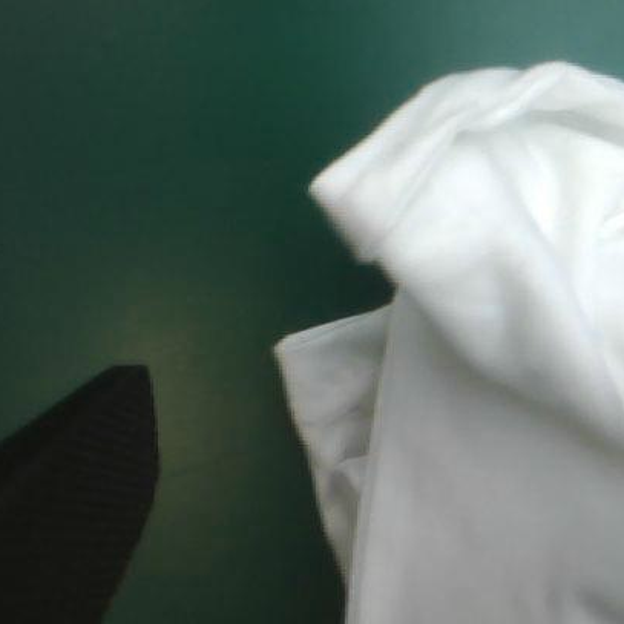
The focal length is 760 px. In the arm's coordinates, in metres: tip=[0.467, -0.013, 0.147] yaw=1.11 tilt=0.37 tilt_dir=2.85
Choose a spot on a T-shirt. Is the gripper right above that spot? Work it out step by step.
T-shirt: pixel (561, 347)
Going straight down, the gripper lands at: (423, 359)
Gap right in the image: about 0.028 m
Gap up in the image: about 0.005 m
Image right, in the arm's axes = (cos(yaw), sin(yaw)) = (cos(1.11), sin(1.11)) = (0.445, 0.896)
Image up, in the arm's axes = (-sin(yaw), cos(yaw)) = (-0.896, 0.445)
Move = gap right * image right + gap up * image up = 0.028 * (0.445, 0.896) + 0.005 * (-0.896, 0.445) = (0.008, 0.027) m
Target = tip + move = (0.467, -0.013) + (0.008, 0.027) = (0.475, 0.014) m
Length of the move = sqrt(0.008^2 + 0.027^2) = 0.028 m
Lined up (within 0.02 m)? 0.028 >= 0.02, so no
